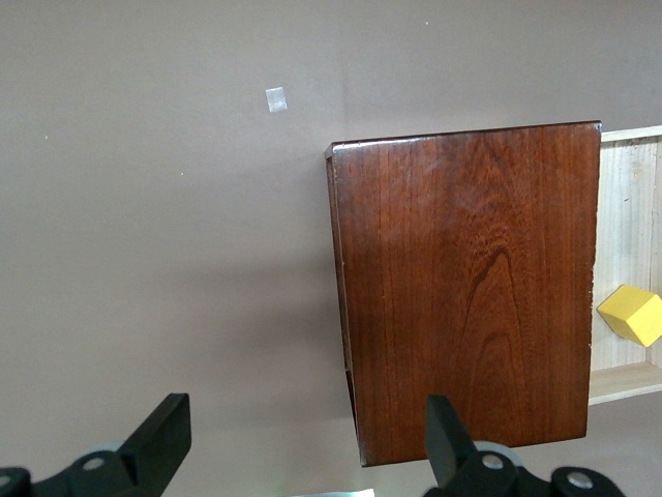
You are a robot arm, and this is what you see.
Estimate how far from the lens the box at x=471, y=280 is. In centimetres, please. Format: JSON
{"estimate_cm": 39.7}
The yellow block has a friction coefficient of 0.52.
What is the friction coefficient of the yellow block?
The yellow block's friction coefficient is 0.52.
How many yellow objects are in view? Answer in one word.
One
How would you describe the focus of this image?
Mostly sharp and clear
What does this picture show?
A glossy brown wooden cabinet is seen from above with a pale drawer open at its right side holding a yellow block, while two black gripper fingers show at the bottom.
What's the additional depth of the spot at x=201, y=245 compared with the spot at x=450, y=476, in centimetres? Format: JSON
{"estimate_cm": 46.8}
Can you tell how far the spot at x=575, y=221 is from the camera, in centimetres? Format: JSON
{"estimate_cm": 39.2}
